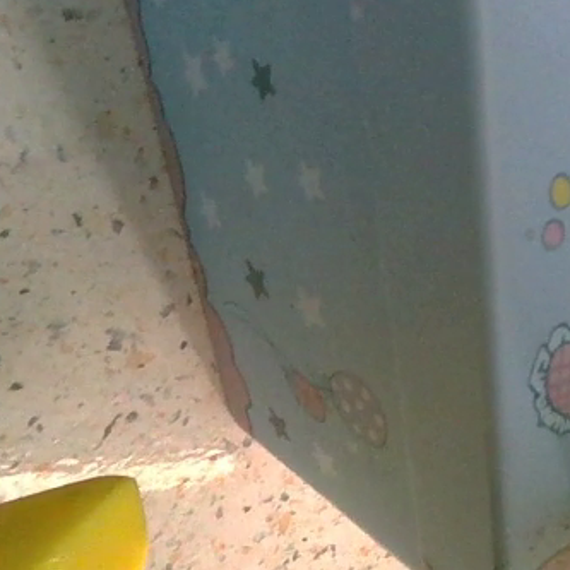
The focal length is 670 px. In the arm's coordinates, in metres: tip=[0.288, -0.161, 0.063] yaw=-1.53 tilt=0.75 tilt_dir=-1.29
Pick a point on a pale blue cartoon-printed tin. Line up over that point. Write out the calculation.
Pale blue cartoon-printed tin: pixel (545, 136)
Spot straight below the gripper: (373, 512)
Gap right in the image: about 0.000 m
Gap up in the image: about 0.053 m
Image right, in the arm's axes = (cos(yaw), sin(yaw)) = (cos(-1.53), sin(-1.53)) = (0.041, -0.999)
Image up, in the arm's axes = (-sin(yaw), cos(yaw)) = (0.999, 0.041)
Move = gap right * image right + gap up * image up = 0.000 * (0.041, -0.999) + 0.053 * (0.999, 0.041) = (0.053, 0.002) m
Goal = tip + move = (0.288, -0.161) + (0.053, 0.002) = (0.341, -0.159) m
Length of the move = sqrt(0.053^2 + 0.002^2) = 0.053 m
Lined up already (within 0.02 m)? 0.053 >= 0.02, so no
